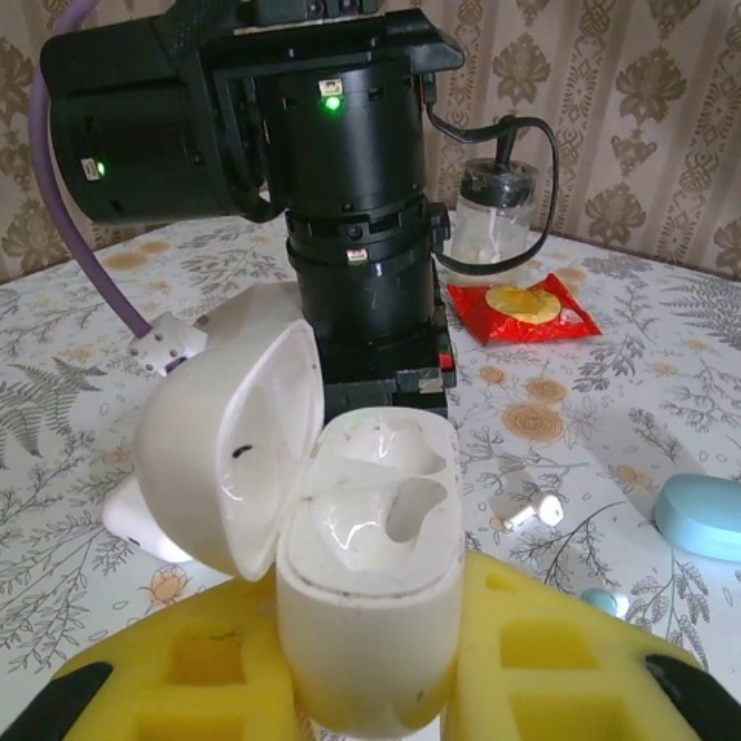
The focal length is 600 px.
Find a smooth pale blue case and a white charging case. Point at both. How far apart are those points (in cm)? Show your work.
Smooth pale blue case: pixel (717, 517), depth: about 29.4 cm
White charging case: pixel (349, 505), depth: about 7.1 cm
Offset in the image plane: about 18.4 cm
Depth offset = 29.4 - 7.1 = 22.3 cm
Total distance = sqrt(offset in the image plane^2 + depth offset^2) = sqrt(18.4^2 + 22.3^2) = 28.9 cm
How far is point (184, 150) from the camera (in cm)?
20.5
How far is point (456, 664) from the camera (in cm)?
6.2
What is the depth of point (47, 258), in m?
0.56
